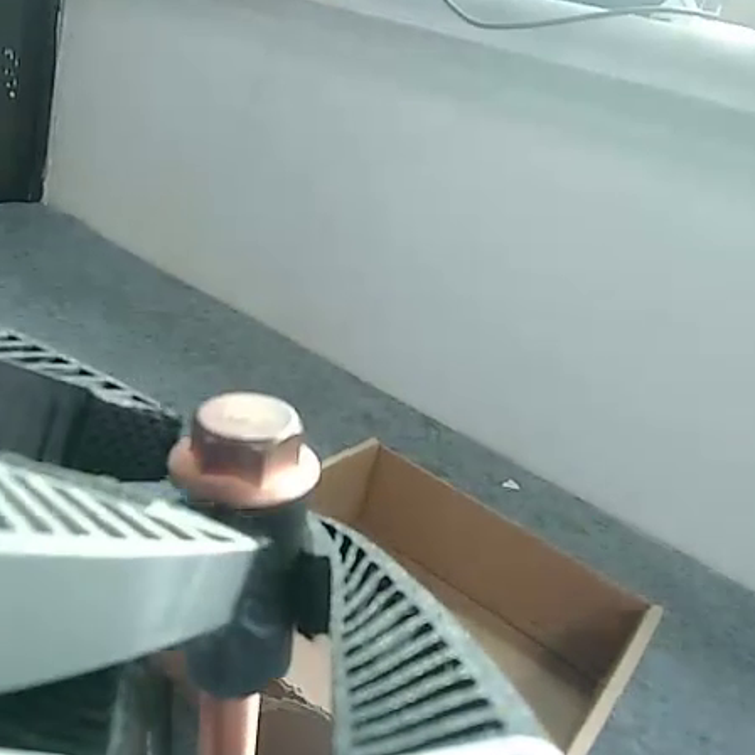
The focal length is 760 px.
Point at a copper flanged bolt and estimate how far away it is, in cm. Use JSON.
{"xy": [243, 455], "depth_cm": 10.3}
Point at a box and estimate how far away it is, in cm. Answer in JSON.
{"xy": [562, 629], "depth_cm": 34.4}
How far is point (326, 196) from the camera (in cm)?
55.5
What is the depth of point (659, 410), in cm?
44.4
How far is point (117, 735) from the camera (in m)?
0.079
